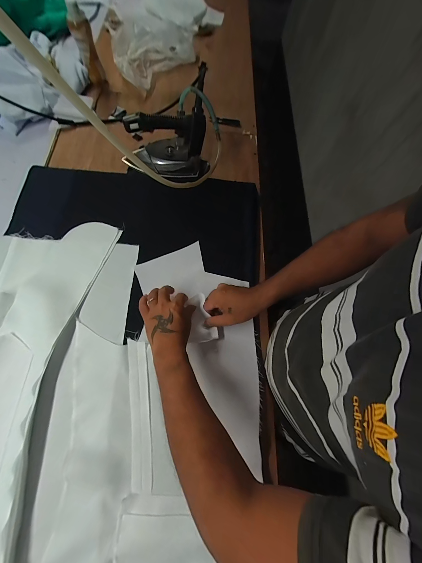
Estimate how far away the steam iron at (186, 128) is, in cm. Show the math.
Edge pixels: (201, 63), (201, 176)
Real size across the line of sight: about 28.8 cm
Apparent size = 176 - 63 = 113 px
Focal length: about 220 px
Distance from the camera = focal length * real size / apparent size = 220 * 28.8 / 113 = 56.1 cm
